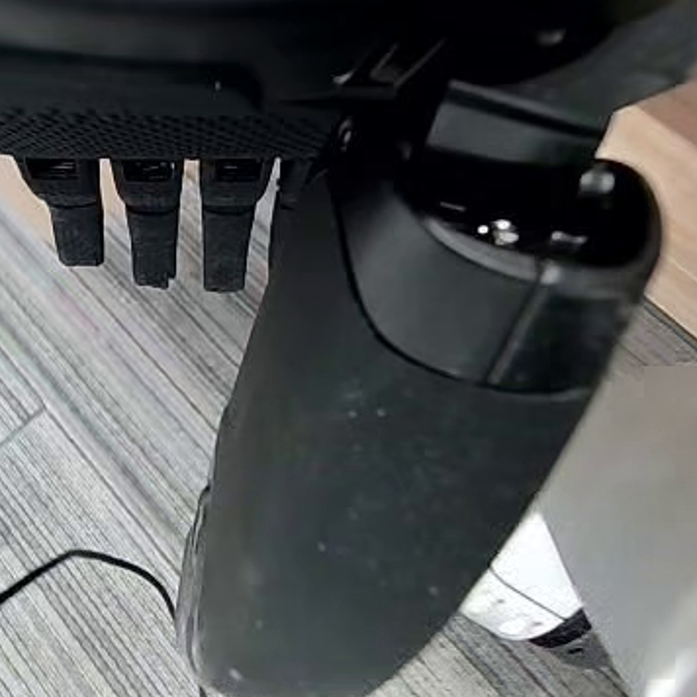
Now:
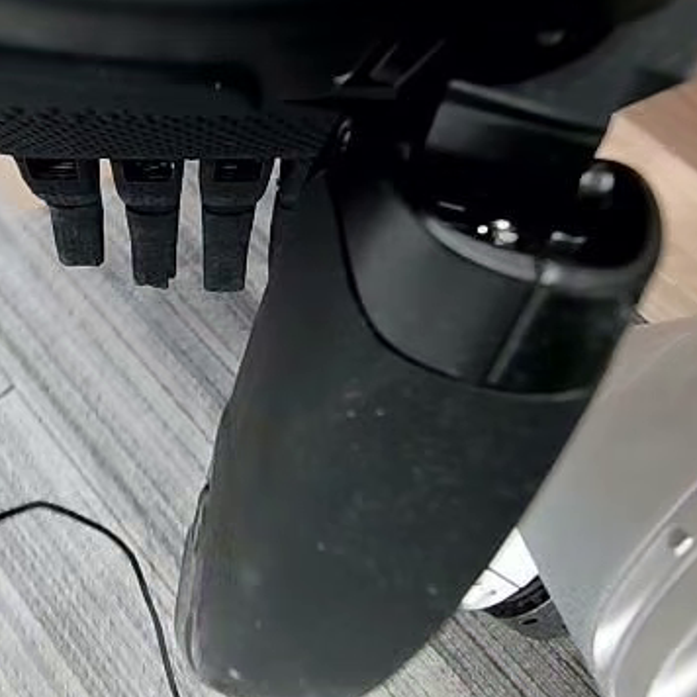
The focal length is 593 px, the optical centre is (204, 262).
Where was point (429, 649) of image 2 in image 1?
[465, 663]
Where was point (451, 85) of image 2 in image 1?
on the gripper
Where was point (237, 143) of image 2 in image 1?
on the gripper
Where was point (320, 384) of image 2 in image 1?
on the gripper
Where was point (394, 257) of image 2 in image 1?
on the gripper
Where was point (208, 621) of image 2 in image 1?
on the gripper
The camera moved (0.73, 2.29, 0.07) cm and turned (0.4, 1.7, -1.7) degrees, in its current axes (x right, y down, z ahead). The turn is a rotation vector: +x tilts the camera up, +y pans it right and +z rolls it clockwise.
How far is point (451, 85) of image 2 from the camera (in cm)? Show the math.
Same point in image 1: it moves with the camera, so can't triangulate
Depth by eye ≈ 5.5 cm
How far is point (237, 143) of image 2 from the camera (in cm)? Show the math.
Same point in image 1: it moves with the camera, so can't triangulate
Depth by eye ≈ 8.4 cm
